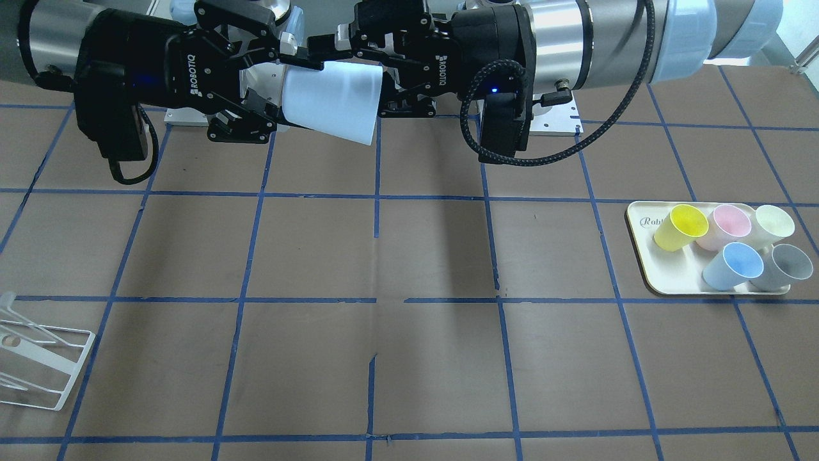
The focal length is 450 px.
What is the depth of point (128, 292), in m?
0.84
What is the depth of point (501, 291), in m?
0.87
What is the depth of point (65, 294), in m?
0.83
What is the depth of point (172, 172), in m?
0.98
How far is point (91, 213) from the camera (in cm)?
91.5
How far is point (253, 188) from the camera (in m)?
0.97
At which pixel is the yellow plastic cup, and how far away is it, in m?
(683, 224), 0.919 m
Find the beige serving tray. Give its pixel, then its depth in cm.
(682, 270), 90.9 cm
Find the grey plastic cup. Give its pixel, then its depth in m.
(783, 265), 0.880 m
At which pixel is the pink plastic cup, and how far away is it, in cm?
(727, 223), 91.8 cm
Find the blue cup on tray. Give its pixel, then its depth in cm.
(737, 263), 87.2 cm
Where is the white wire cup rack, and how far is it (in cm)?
(38, 369), 75.2 cm
